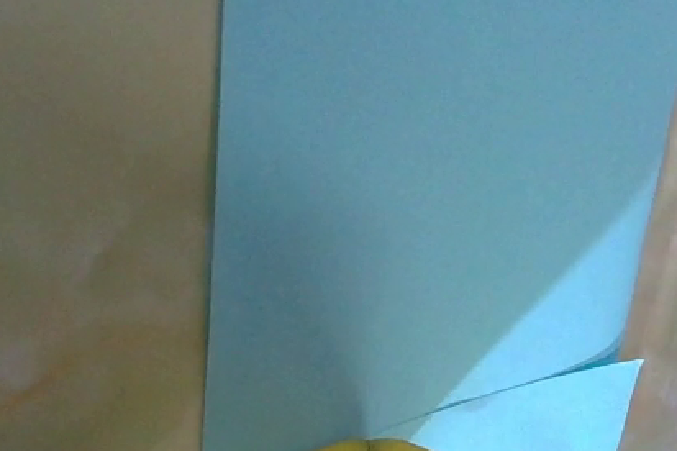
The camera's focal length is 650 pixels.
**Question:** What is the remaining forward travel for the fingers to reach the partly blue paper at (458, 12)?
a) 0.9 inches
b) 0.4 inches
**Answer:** a)

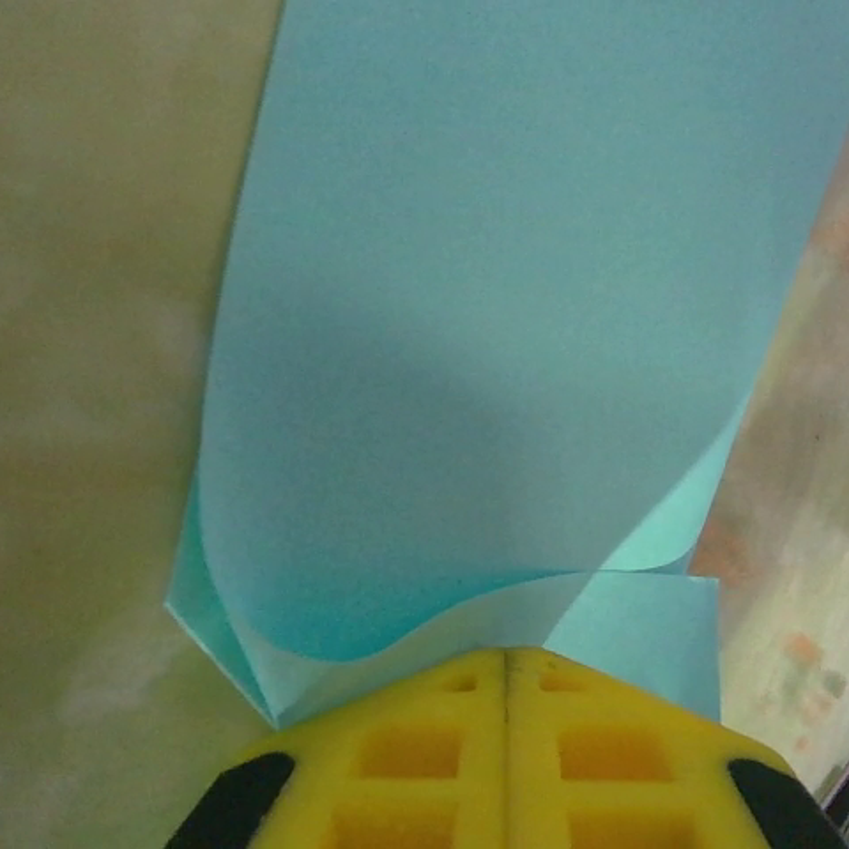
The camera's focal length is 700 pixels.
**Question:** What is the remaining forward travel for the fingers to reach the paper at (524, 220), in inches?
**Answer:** 0.4 inches

